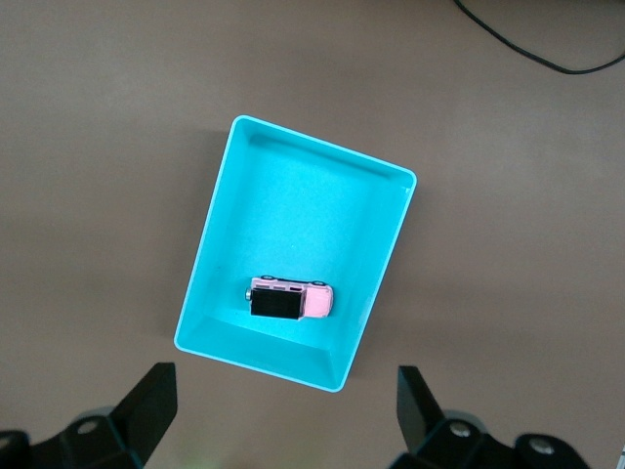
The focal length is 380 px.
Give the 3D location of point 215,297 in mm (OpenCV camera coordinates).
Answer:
(-154, 95, 584)

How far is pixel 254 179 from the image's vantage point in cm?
55.8

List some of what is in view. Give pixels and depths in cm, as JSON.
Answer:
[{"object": "jeep", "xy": [291, 300], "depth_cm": 55.6}]

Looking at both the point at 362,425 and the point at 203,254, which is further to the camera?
the point at 362,425

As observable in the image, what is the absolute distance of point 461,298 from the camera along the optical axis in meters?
0.595

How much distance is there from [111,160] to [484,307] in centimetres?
61.0

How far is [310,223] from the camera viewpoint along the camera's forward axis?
57.7cm

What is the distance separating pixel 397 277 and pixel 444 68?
311 mm

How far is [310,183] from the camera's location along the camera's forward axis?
568mm

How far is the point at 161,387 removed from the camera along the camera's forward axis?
136 millimetres

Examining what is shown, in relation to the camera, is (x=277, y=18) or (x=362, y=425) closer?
(x=277, y=18)

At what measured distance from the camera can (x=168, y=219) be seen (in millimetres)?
560

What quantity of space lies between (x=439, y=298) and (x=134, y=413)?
543 millimetres

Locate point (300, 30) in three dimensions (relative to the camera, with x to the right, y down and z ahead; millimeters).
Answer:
(-20, -285, 522)

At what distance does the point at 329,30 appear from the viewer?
0.523m

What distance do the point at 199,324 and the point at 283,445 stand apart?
26.8cm

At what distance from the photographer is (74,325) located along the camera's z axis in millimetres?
590
